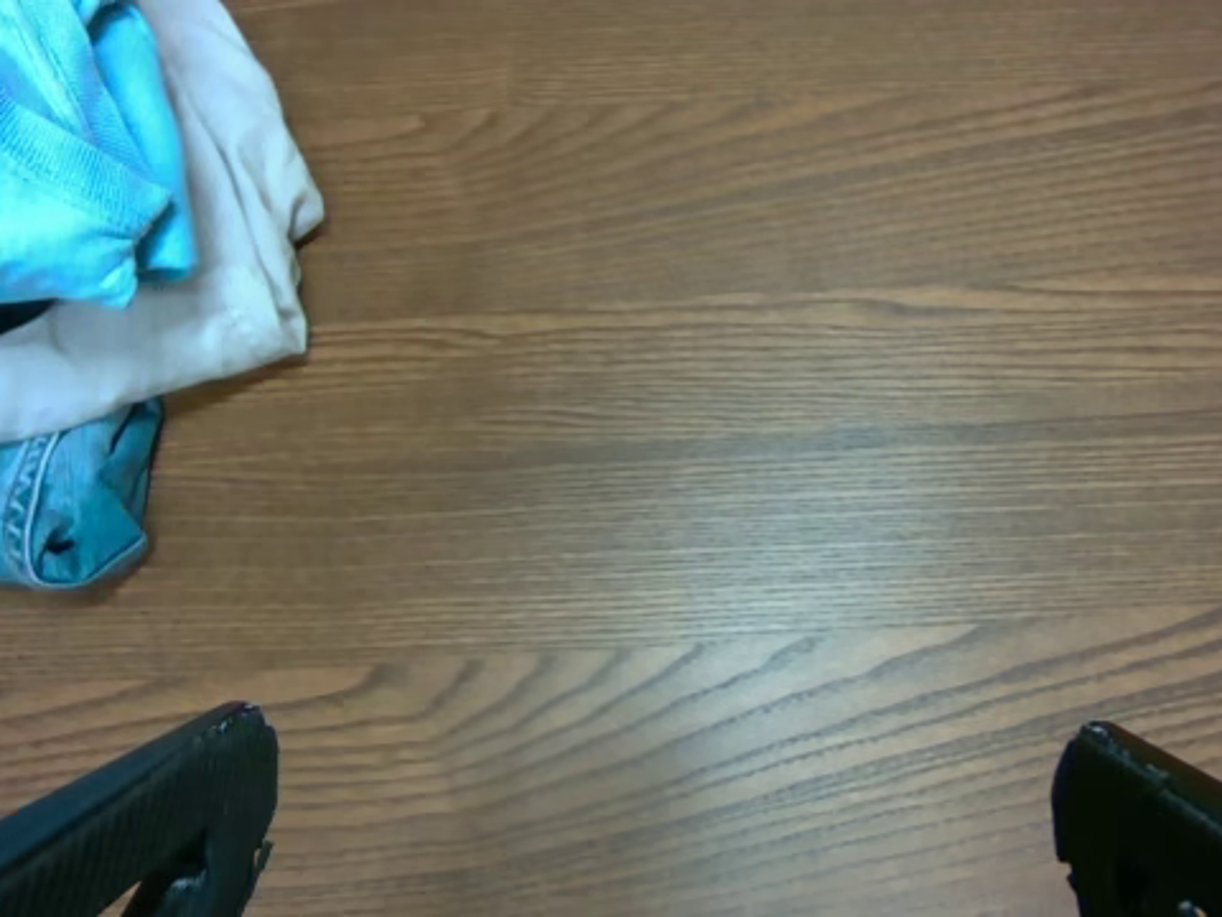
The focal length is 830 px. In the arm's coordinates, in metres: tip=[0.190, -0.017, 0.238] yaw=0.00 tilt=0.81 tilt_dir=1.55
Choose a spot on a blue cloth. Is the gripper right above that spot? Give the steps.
Blue cloth: at (3, 513)
Going straight down, the gripper lands at: (653, 763)
Offset right in the picture ≈ -0.253 m
Offset up in the picture ≈ 0.087 m
Picture right, in the arm's axes = (cos(yaw), sin(yaw)) = (cos(0.00), sin(0.00)) = (1.000, 0.000)
Picture up, in the arm's axes = (-sin(yaw), cos(yaw)) = (0.000, 1.000)
Move = offset right · picture right + offset up · picture up = -0.253 · (1.000, 0.000) + 0.087 · (0.000, 1.000) = (-0.253, 0.087) m
New position = tip + move = (0.190, -0.017) + (-0.253, 0.087) = (-0.063, 0.070) m
Distance to move = √((-0.253)² + 0.087²) = 0.268 m
Lined up (within 0.02 m)? 0.268 ≥ 0.02, so no
